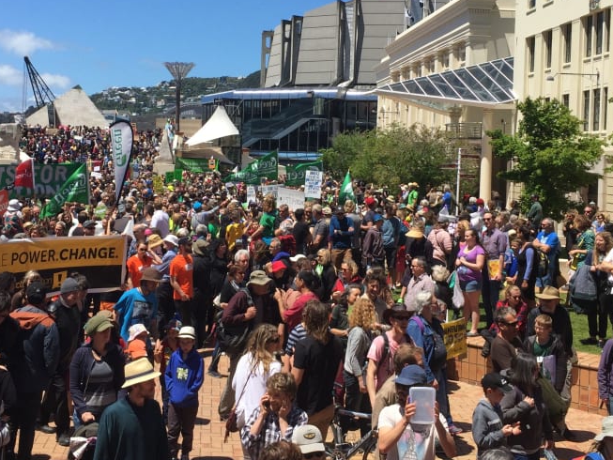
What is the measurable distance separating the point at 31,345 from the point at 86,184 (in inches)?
559

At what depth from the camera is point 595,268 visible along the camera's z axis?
11042 mm

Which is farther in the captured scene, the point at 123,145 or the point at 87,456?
the point at 123,145

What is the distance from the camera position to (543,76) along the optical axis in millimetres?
35245

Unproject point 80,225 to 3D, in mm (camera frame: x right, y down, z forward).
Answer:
(-4100, -79, 14451)

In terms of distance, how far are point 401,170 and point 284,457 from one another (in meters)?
30.3

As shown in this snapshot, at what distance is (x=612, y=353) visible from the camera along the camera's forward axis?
302 inches

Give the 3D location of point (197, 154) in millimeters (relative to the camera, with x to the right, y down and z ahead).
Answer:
(-6311, -4382, 46052)

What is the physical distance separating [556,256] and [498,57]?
33.8 metres

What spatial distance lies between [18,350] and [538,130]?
2019cm

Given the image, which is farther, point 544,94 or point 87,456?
point 544,94

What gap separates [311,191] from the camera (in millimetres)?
23109

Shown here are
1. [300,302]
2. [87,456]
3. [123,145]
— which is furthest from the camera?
[123,145]

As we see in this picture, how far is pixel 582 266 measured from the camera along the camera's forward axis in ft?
37.5

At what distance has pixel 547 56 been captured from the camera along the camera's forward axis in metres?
35.3

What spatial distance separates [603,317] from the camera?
37.6 feet

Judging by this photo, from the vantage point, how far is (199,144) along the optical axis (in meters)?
51.9

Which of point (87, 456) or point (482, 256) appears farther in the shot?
point (482, 256)

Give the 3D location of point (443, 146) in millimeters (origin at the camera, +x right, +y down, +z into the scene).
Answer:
(6176, -3754, 36003)

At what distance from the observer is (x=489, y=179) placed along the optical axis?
39.3m

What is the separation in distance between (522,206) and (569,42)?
1218 centimetres

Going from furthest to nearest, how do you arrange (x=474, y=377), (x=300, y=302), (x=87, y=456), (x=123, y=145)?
(x=123, y=145), (x=474, y=377), (x=300, y=302), (x=87, y=456)

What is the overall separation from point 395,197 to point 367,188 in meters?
1.45
